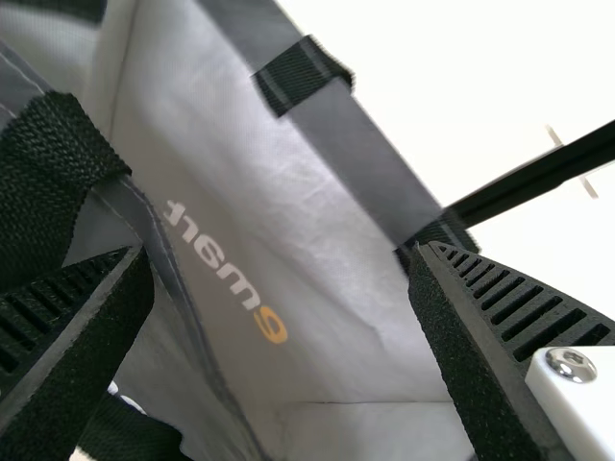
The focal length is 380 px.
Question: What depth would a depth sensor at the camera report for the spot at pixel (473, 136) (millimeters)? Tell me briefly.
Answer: Roughly 485 millimeters.

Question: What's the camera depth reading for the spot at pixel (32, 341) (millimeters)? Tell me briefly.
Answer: Around 73 millimeters.

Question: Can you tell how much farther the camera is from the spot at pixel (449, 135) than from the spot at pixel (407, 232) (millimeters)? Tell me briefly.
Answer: 311 millimeters farther.

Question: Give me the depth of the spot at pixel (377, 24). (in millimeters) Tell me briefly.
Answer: Close to 518 millimeters.

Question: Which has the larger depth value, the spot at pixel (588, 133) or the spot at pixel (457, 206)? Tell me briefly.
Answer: The spot at pixel (457, 206) is farther.

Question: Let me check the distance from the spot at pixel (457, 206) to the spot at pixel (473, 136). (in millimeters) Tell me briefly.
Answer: Roughly 98 millimeters.

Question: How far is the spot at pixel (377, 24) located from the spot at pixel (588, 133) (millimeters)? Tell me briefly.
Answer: ~298 millimeters

